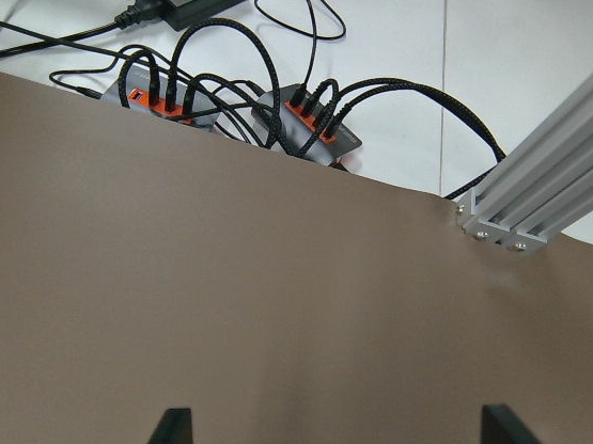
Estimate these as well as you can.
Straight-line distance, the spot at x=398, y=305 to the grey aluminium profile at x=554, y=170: 138 millimetres.
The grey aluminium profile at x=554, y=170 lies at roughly 329 millimetres from the camera.
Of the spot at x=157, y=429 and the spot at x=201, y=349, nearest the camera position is the spot at x=157, y=429.
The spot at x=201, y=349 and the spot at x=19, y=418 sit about 103 millimetres from each other.
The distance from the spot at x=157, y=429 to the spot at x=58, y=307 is 187 millimetres.
